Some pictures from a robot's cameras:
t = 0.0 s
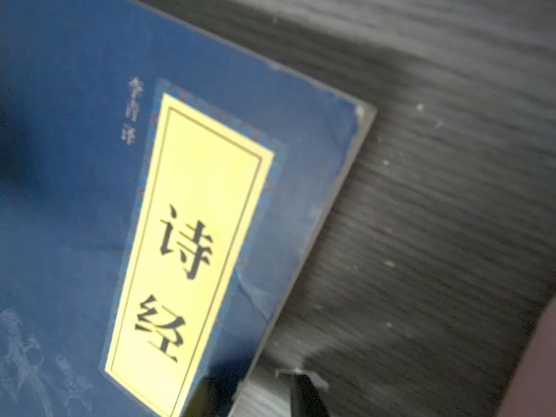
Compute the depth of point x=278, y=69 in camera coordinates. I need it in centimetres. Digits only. 6.5
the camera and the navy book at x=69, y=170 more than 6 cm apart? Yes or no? yes
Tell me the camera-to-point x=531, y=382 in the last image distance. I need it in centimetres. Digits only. 7.5
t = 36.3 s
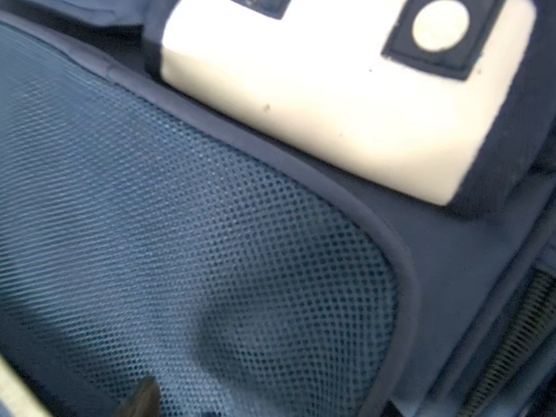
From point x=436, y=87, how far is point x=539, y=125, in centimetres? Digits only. 2.4
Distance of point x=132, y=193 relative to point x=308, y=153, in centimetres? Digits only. 5.5
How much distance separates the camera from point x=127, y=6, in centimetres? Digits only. 11.1
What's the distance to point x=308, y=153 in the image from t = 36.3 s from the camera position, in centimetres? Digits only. 9.8
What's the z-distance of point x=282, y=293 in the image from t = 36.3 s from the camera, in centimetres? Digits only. 8.8
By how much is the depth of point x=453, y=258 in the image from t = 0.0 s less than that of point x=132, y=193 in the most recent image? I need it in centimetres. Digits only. 2.7
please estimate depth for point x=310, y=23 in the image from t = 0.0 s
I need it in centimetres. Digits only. 7.0
